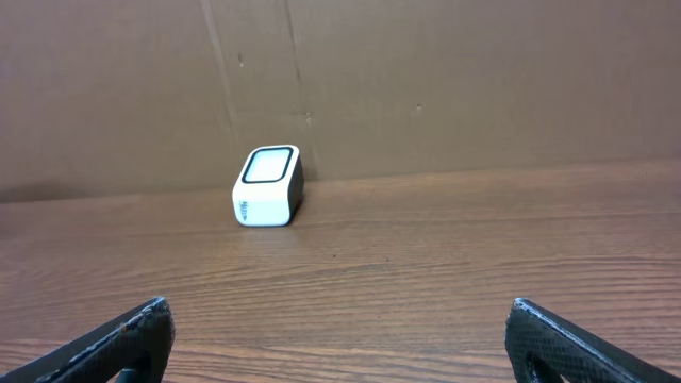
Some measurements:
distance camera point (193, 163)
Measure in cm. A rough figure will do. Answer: 70cm.
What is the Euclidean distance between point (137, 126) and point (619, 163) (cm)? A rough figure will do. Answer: 87cm.
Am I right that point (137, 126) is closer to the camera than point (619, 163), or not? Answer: Nope.
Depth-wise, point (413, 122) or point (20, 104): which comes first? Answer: Point (413, 122).
